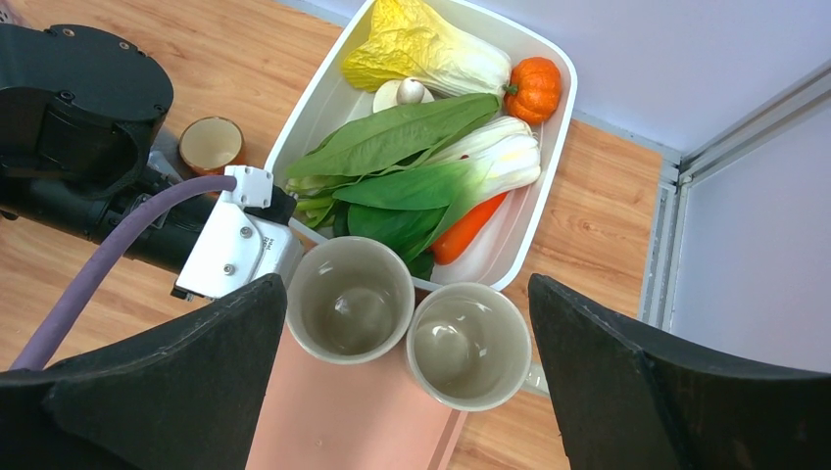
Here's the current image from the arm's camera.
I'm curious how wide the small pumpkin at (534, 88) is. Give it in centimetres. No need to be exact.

About 6 centimetres across.

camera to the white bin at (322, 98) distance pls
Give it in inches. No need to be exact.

Roughly 19 inches.

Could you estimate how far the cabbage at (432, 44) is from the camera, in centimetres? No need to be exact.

Around 48 centimetres.

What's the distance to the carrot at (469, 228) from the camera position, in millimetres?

The camera is 462 millimetres from the carrot at (469, 228).

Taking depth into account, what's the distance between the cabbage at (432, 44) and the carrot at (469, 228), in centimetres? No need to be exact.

Best guess: 22 centimetres.

